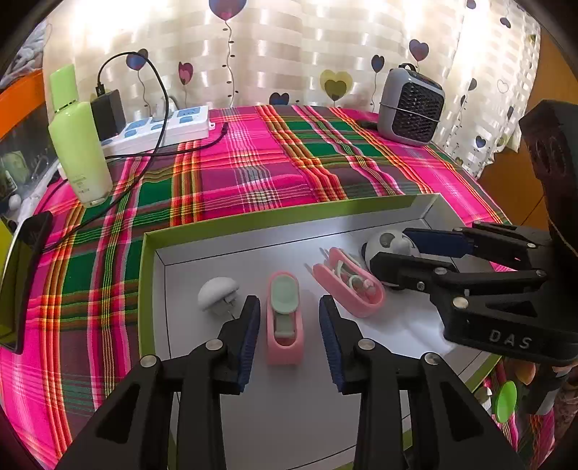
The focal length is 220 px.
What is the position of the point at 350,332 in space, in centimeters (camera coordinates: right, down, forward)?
(2.6, 3.6, 8.6)

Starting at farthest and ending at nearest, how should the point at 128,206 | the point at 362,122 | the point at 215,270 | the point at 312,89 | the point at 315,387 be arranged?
the point at 312,89 > the point at 362,122 > the point at 128,206 > the point at 215,270 > the point at 315,387

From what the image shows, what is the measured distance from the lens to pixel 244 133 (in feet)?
0.879

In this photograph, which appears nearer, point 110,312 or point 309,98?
point 110,312

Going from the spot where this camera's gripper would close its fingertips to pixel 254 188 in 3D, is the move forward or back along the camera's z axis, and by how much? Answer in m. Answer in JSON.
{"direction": "forward", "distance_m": 0.064}

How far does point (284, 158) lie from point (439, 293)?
0.204 metres

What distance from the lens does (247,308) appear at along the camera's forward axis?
104 mm

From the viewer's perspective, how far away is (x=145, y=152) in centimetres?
22.6

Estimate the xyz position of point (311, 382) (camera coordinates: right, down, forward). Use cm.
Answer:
(1.2, 7.5, 10.6)

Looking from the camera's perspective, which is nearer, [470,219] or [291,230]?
[291,230]

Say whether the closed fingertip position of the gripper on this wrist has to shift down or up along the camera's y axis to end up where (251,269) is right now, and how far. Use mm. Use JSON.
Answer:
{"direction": "up", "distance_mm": 20}

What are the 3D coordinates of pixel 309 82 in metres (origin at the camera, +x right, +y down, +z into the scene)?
(0.042, -0.339, 0.372)

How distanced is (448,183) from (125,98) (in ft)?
1.916

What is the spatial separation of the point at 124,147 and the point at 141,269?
0.226 metres

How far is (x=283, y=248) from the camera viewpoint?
6.15 inches

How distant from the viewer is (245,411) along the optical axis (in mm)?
92

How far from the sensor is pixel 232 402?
94mm

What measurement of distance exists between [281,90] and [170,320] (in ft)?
1.387

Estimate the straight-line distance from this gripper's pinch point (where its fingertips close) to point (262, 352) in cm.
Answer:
3.3

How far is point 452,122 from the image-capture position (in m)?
0.479

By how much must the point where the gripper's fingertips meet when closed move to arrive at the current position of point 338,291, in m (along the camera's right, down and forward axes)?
(0.030, -0.007, 0.001)

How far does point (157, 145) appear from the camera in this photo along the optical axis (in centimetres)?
20.7

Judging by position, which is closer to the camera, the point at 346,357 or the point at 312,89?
the point at 346,357

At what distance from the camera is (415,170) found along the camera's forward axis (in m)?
0.266

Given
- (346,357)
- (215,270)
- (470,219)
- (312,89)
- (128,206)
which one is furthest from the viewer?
(312,89)

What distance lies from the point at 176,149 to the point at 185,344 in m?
0.227

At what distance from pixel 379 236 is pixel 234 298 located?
108mm
